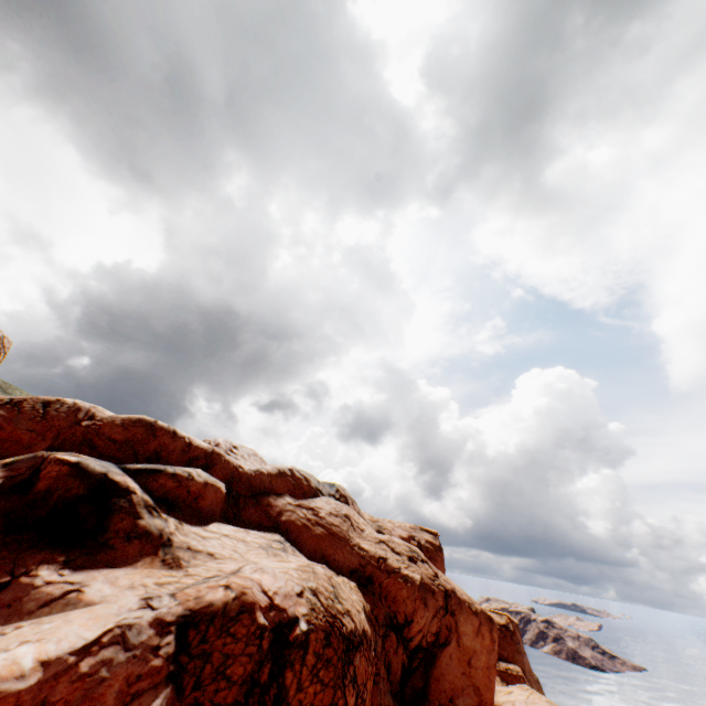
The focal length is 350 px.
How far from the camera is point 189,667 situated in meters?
12.5

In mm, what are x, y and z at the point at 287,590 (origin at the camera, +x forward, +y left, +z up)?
(16656, 3097, -11217)

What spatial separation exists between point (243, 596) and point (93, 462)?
12.5 meters

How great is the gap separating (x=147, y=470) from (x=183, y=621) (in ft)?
38.8

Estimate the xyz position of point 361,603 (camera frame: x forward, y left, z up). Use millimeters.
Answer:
(22156, -519, -15752)

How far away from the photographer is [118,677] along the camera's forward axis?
1117cm

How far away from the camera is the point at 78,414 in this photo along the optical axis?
2703 cm

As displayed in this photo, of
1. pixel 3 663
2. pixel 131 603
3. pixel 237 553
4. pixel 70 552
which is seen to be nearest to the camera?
pixel 3 663

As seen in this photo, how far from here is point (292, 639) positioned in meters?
14.5

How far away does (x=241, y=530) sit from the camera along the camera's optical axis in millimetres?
24734

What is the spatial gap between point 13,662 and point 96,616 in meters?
2.81

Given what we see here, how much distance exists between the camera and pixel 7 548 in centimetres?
1581

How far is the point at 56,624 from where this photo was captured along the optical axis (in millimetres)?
12500

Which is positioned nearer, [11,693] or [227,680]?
[11,693]

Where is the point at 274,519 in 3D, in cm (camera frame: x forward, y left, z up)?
(2766, 618, -1301)

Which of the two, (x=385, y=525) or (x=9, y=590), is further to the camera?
(x=385, y=525)

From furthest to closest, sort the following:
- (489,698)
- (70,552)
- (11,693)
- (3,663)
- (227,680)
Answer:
(489,698) → (70,552) → (227,680) → (3,663) → (11,693)

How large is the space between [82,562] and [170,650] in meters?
7.08

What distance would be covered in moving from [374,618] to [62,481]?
69.0 feet

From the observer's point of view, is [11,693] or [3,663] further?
[3,663]

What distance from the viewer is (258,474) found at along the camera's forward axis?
101 feet

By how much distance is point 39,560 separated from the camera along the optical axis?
15.6 m

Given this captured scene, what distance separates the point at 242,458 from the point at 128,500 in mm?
18922
